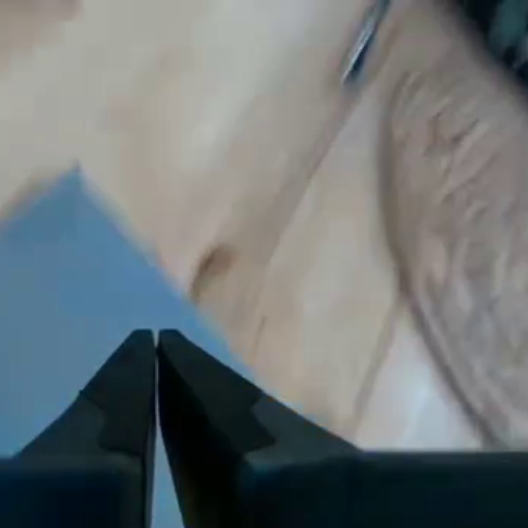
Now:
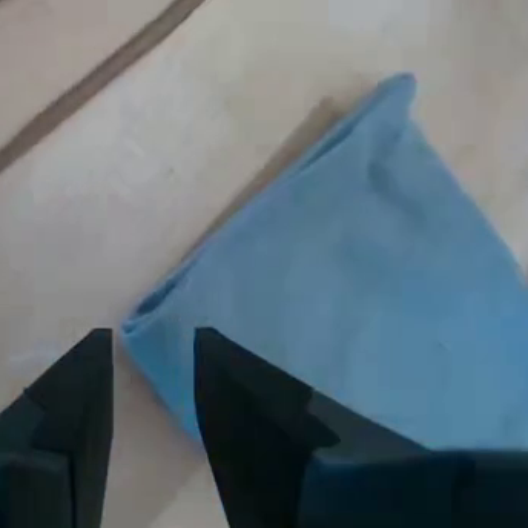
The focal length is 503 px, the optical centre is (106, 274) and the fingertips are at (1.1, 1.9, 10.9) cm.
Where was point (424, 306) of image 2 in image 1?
[117, 311]
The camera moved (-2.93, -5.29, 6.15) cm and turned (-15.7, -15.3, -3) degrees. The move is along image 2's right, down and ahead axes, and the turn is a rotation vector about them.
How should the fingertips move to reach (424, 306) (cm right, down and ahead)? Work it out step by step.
Same point in image 1: (117, 311)
Lens distortion: small
Without the rotation = (117, 311) rotated by (15.7, 15.3, 3) degrees = (259, 174)
Parallax in x = 259 − 424 = -165 px
Pixels from centre = 259 − 106 = 153 px
Depth = (focal length × move right − pixels from centre × move ahead) ÷ parallax = (503 × (-2.93) − 153 × 6.15) ÷ (-165) = (-1473.79 − 940.95) ÷ (-165) = -2414.74 ÷ (-165) = 14.6 cm
Right of the camera ≈ 9.4 cm
Down from the camera ≈ 0.9 cm
From the fingertips = (right, down, depth) − fingertips = (9.4, 0.9, 14.6) − (1.1, 1.9, 10.9) = (8.3, -1.0, 3.7) cm
Between the fingers? no
